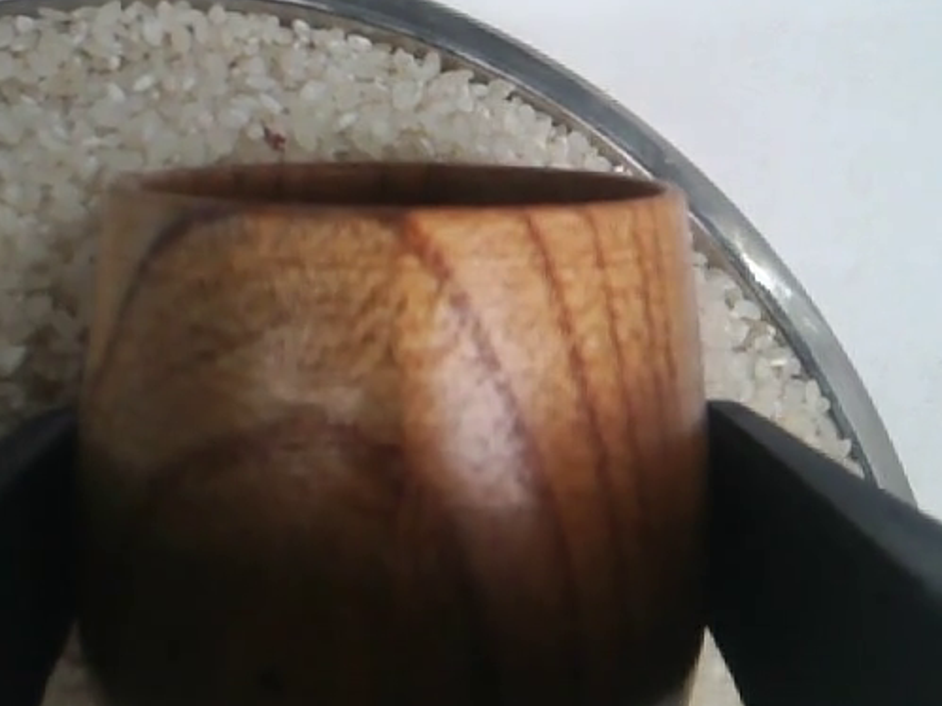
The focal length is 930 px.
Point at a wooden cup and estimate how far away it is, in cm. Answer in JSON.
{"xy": [399, 459], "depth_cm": 7.7}
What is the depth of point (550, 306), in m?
0.080
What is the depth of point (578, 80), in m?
0.161
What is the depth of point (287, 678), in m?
0.079
